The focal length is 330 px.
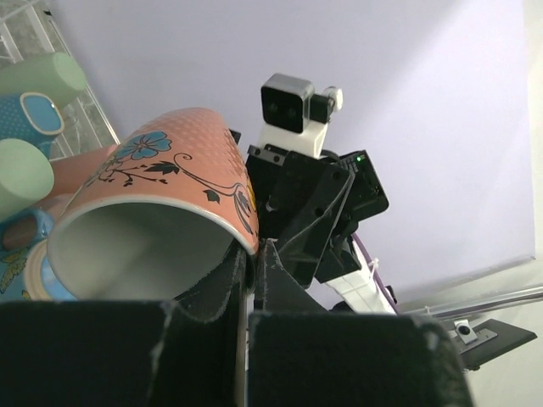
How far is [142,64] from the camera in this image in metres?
0.727

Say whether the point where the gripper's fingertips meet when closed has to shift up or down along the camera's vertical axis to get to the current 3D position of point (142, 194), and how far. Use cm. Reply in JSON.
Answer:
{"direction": "up", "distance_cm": 2.1}

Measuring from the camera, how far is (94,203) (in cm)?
10.8

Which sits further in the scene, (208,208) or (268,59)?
(268,59)

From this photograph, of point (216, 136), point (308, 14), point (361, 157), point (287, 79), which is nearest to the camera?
point (216, 136)

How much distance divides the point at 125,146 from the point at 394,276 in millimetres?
920

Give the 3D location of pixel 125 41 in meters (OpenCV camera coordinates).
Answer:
(-0.313, -0.356, 0.712)

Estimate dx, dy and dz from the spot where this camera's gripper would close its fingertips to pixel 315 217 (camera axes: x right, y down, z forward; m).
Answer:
(0.039, -0.009, 0.100)

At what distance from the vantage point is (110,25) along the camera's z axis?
0.703 meters

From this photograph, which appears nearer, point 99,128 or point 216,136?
point 216,136

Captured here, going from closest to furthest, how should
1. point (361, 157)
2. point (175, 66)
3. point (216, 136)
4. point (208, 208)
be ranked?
point (208, 208)
point (216, 136)
point (361, 157)
point (175, 66)

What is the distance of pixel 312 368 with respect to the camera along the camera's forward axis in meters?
0.030

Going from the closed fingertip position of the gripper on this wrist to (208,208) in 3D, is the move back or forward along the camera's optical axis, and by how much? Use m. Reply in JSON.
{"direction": "back", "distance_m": 0.036}

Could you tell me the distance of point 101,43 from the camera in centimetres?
71.8

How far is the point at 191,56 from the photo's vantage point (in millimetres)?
713

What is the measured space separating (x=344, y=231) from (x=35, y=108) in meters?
0.372

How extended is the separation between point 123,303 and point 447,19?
82.2 cm

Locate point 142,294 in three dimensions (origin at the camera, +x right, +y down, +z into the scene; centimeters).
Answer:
(-6.1, 4.2, 15.7)

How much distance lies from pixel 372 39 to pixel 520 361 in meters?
1.097

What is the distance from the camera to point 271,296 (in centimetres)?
8.3

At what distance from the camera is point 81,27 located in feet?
2.325

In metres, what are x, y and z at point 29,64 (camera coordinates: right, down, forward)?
(-0.307, -0.179, 0.418)

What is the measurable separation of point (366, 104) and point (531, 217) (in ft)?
1.771

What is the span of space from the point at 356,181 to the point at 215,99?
0.511 metres

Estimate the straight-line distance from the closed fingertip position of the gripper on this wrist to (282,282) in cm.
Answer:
5.7

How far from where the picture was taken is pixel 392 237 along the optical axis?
878mm

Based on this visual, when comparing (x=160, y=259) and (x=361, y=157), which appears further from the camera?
(x=361, y=157)
